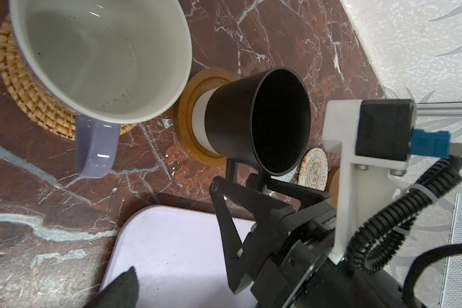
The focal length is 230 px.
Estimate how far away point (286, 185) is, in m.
0.21
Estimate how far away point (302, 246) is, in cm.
12.6
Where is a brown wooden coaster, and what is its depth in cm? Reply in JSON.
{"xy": [190, 134], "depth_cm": 25.3}
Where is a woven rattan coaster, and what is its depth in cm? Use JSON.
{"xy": [24, 91], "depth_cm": 16.4}
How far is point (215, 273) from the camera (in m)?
0.31
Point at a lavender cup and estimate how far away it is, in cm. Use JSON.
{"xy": [98, 39], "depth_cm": 18.7}
